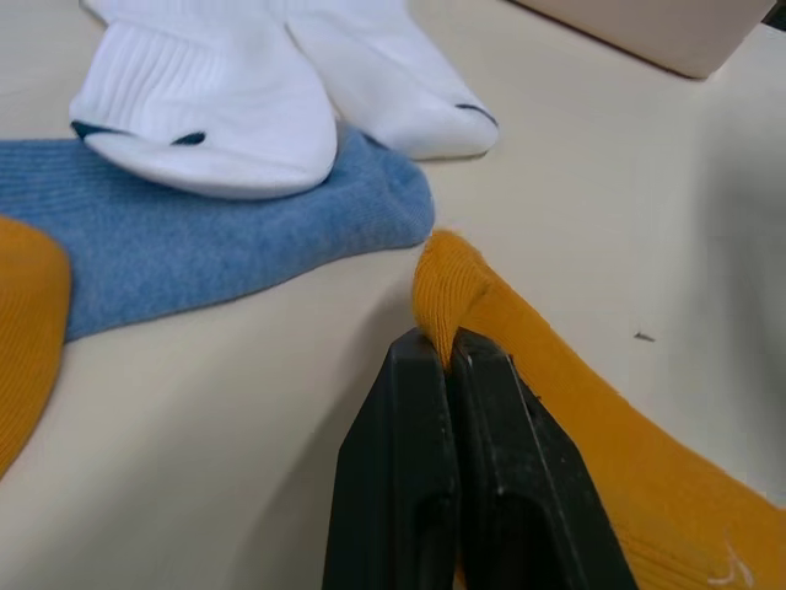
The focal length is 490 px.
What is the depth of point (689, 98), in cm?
29.5
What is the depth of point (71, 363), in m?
0.110
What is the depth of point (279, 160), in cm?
15.1
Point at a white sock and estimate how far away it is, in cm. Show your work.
Location: (216, 105)
Opposite edges: (74, 99), (327, 99)
Size in pixels = 327 - 74 = 253 px
Actual size ~ 8.0 cm
Distance = focal length * actual size / size in pixels = 490 * 8.0 / 253 = 15.5 cm
